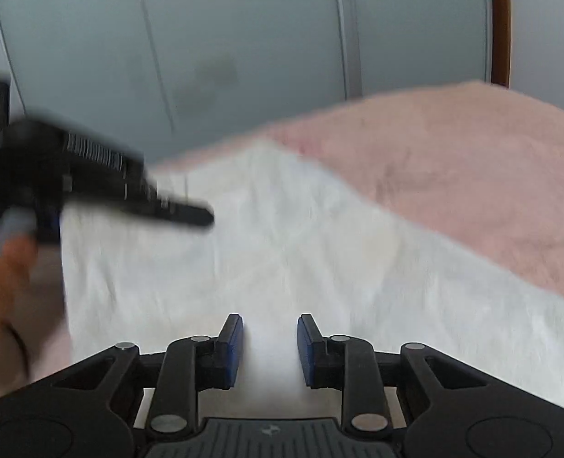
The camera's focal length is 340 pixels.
depth from camera for the spot at (225,55)
Give it in millimeters. Just the number.
708
How far does the spot at (359,152) lie from the point of view of this shot? Give it in millimeters. Just the number.
301
Estimate the distance between the camera and the spot at (394,8). Give it in millimeters. Just the number.
852
The spot at (74,22) is less than 400 millimetres from camera, true? Answer yes or no.
No
Guess how far the spot at (542,91) is from the lens. Give it in millimeters. Just the number.
1047
What's the range from the camera to the spot at (262,57)? Give it in millimeters. Just the number.
750
